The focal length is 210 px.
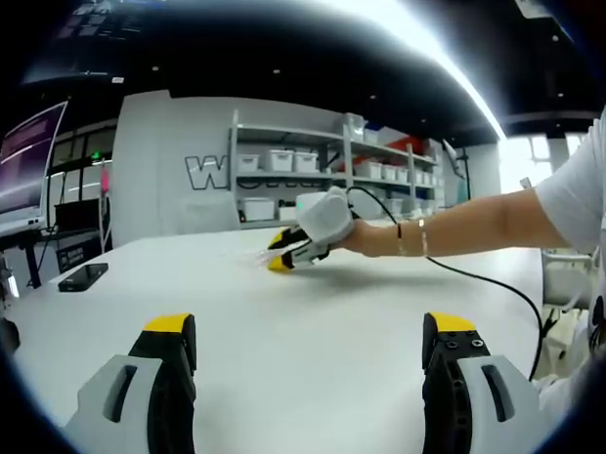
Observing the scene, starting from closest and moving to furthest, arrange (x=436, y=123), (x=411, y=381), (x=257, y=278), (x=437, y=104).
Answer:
(x=411, y=381) < (x=257, y=278) < (x=437, y=104) < (x=436, y=123)

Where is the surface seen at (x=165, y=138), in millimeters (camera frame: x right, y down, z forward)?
(-1854, -1189, 2156)

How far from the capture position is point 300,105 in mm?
3108

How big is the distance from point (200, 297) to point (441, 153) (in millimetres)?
5868

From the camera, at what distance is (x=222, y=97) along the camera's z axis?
99.43 inches

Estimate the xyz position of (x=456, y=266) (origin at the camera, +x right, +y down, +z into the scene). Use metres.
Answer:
(0.300, 0.077, 0.318)

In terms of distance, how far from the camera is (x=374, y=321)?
0.188 m

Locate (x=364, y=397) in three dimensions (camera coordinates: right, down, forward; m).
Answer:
(0.037, 0.107, 0.092)

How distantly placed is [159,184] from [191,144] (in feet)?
2.260

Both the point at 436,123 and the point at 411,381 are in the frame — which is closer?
the point at 411,381

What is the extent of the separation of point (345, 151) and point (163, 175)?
251.5cm

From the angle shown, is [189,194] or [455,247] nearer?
[455,247]

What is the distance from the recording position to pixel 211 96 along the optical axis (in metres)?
2.453

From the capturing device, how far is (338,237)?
1.000 feet

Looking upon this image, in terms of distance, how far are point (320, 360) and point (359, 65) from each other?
10.326ft

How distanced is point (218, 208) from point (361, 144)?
250.5cm

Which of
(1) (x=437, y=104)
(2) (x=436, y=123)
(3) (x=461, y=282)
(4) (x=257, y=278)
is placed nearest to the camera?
(3) (x=461, y=282)

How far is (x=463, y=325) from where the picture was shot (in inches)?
2.89

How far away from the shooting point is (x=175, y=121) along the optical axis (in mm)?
2202

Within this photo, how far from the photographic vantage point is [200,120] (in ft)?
7.898

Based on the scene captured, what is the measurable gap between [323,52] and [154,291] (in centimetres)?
283.3

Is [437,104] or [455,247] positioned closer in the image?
[455,247]

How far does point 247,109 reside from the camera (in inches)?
107.20
